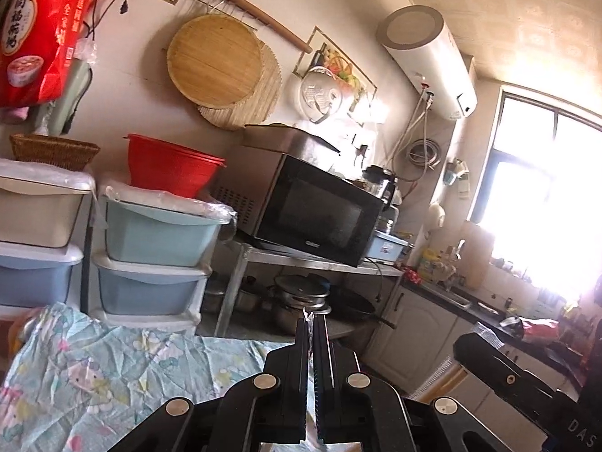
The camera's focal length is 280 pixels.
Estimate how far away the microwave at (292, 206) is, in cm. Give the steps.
Real span ≈ 25.0 cm
Opposite edges: (277, 244), (310, 164)
Apparent span = √((310 − 277)² + (244 − 164)²) = 87 px
Depth = focal length × real span / apparent span = 280 × 25.0 / 87 = 80.5 cm
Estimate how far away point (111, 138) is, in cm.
64.5
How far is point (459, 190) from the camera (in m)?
1.871
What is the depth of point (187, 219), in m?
0.588
